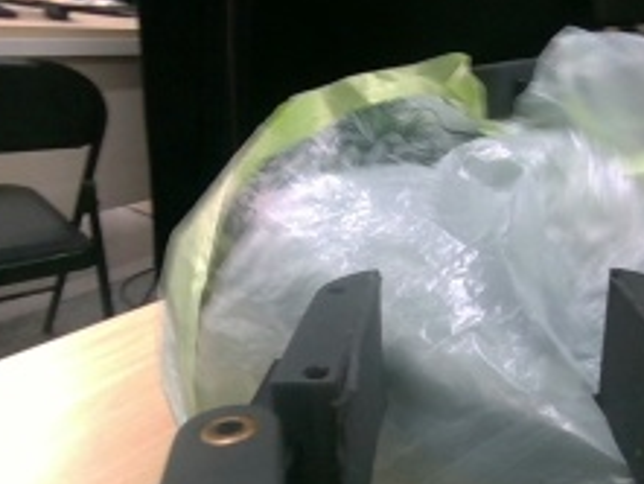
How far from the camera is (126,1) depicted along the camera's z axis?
2219 mm

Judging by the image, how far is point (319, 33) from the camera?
1624 millimetres

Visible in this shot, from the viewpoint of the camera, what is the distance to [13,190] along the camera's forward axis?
1.512 metres

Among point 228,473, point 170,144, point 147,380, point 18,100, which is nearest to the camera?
point 228,473

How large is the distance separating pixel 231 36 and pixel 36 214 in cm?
60.0

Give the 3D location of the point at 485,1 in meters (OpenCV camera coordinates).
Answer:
(0.346, -0.508, 1.326)

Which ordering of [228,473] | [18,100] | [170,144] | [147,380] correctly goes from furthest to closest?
[170,144], [18,100], [147,380], [228,473]

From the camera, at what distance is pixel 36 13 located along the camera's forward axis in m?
1.778

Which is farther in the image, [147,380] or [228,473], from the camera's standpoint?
[147,380]

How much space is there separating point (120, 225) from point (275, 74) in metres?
0.737

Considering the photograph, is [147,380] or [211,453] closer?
[211,453]

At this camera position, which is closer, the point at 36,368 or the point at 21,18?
the point at 36,368

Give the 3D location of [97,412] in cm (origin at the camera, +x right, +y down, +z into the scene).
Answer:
(-16.5, 12.9, 50.2)

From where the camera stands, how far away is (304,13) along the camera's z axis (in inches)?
64.49

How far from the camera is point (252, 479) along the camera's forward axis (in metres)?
0.061

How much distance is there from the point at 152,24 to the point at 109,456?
4.043ft

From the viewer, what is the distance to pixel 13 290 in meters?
1.851

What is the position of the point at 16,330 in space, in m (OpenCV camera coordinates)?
(-0.773, 0.234, 1.774)

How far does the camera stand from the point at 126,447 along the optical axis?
1.535 feet

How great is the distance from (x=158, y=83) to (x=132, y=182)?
0.492 meters

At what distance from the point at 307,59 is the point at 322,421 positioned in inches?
65.48

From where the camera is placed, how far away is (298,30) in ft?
5.451

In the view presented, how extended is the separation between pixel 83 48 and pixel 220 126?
1.241 ft
